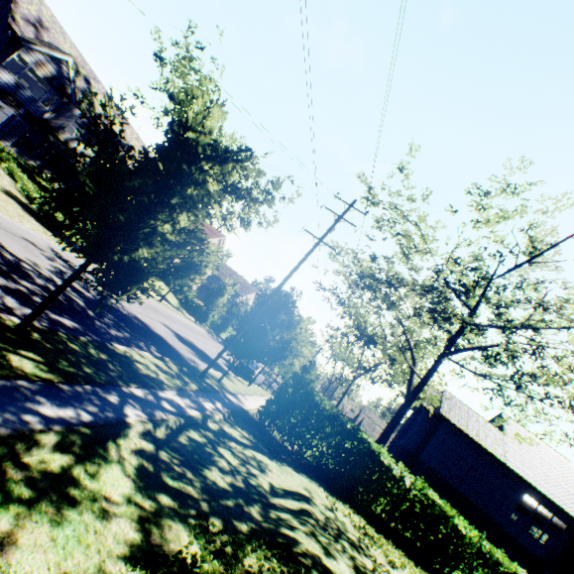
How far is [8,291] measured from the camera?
25.6 feet

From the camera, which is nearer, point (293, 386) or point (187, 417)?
point (187, 417)

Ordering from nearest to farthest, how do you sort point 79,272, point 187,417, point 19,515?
point 19,515
point 79,272
point 187,417

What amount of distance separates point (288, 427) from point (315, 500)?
4963mm

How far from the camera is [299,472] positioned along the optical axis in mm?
12816

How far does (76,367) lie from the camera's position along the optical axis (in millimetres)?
6939

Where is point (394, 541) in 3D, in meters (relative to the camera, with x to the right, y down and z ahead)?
(4.19, 10.06, 12.52)

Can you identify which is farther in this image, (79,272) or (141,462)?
(79,272)

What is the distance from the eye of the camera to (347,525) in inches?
405

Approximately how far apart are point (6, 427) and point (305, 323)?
69.7 feet

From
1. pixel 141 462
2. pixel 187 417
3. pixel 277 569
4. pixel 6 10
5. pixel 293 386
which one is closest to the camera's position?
pixel 277 569

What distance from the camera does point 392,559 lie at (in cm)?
1020

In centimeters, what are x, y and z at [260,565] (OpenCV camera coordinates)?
(-47, 476, 535)

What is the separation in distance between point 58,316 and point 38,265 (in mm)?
3925

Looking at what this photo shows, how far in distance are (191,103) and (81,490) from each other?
35226 millimetres

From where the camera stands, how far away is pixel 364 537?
10.4 m

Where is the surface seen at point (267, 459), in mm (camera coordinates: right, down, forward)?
(-773, 6481, 11826)

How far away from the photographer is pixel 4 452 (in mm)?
3869

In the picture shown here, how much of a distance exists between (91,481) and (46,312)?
18.8ft

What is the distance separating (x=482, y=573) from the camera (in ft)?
42.6

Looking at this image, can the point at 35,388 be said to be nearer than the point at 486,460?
Yes

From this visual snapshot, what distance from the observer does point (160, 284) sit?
125 feet

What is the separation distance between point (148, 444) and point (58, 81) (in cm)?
3211
